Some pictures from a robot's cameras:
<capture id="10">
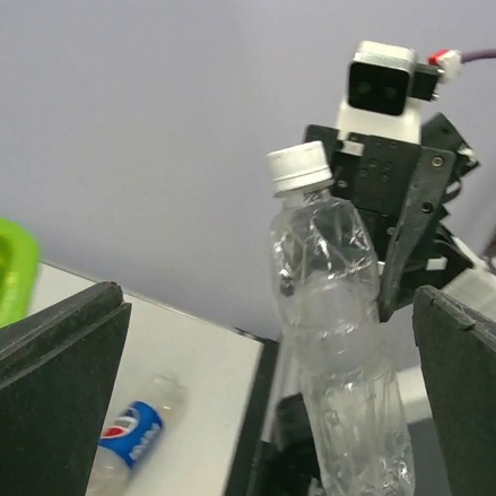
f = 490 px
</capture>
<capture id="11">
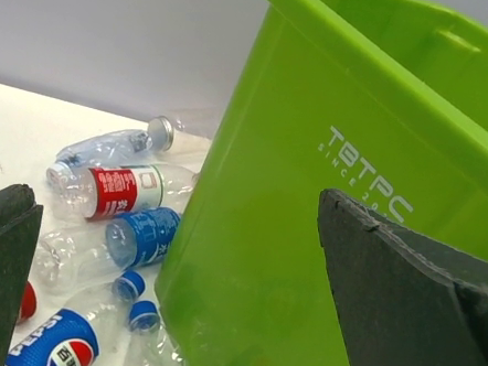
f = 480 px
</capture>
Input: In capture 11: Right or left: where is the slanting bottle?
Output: left
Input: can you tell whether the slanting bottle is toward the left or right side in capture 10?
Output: right
